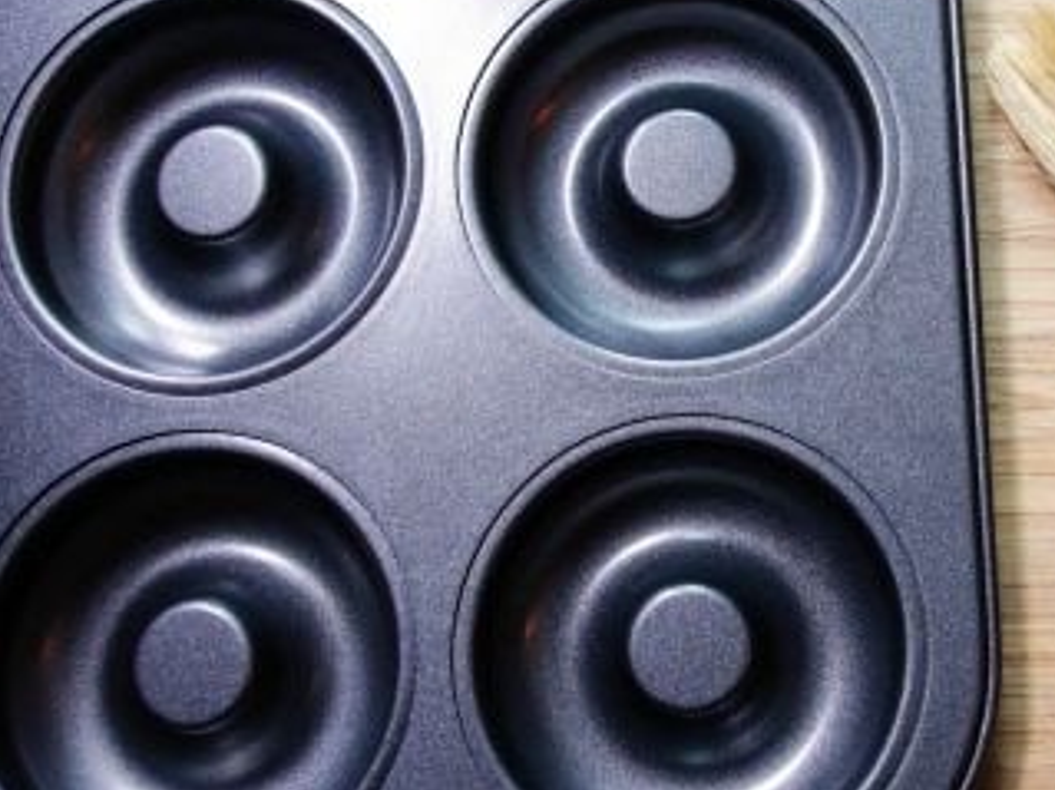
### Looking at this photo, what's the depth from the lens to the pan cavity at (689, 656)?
Roughly 56.6 centimetres from the viewpoint.

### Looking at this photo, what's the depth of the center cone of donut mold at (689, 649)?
Roughly 56.7 centimetres from the viewpoint.

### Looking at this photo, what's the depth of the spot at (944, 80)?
Roughly 58.5 centimetres from the viewpoint.

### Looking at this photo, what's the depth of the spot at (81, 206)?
Roughly 60.6 centimetres from the viewpoint.

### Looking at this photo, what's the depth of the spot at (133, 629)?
Roughly 58.0 centimetres from the viewpoint.

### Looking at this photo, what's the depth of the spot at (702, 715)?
Roughly 57.0 centimetres from the viewpoint.

